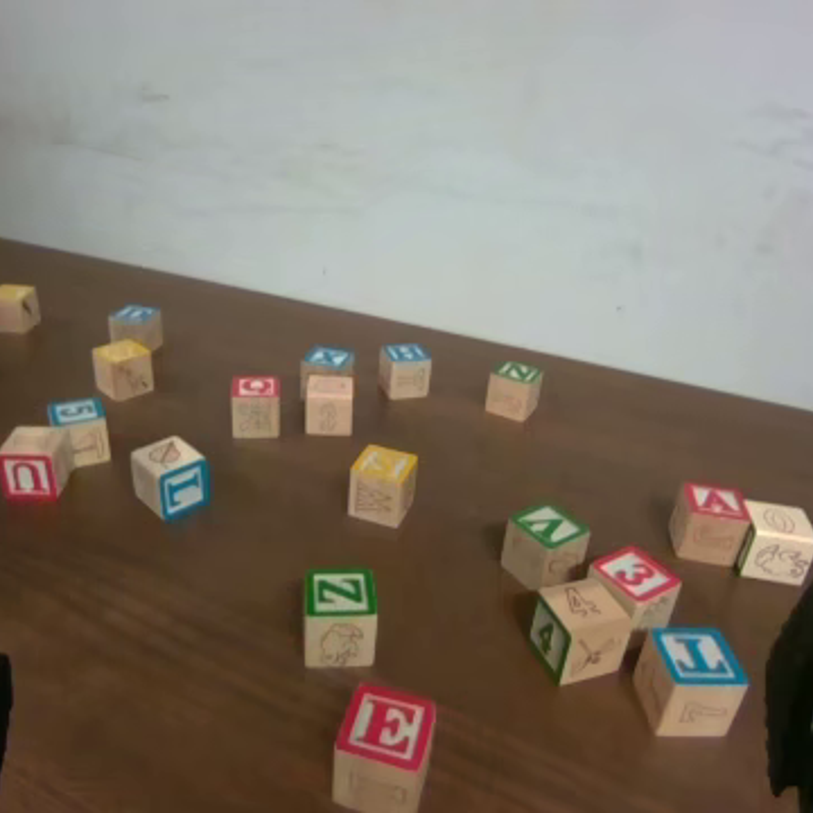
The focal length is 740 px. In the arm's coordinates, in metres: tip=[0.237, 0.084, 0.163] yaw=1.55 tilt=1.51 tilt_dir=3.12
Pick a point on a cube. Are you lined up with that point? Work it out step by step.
Cube: at (692, 680)
Where the gripper would land if it went straight down: below the picture
Gap right in the picture ~ 0.136 m
Gap up in the picture ~ 0.135 m
Picture right, in the arm's axes = (cos(yaw), sin(yaw)) = (cos(1.55), sin(1.55)) = (0.021, 1.000)
Picture up, in the arm's axes = (-sin(yaw), cos(yaw)) = (-1.000, 0.021)
Move = gap right * picture right + gap up * picture up = 0.136 * (0.021, 1.000) + 0.135 * (-1.000, 0.021) = (-0.132, 0.139) m
Target = tip + move = (0.237, 0.084) + (-0.132, 0.139) = (0.105, 0.223) m
Distance to move = sqrt((-0.132)**2 + 0.139**2) = 0.192 m
Lined up (within 0.02 m)? 0.192 >= 0.02, so no
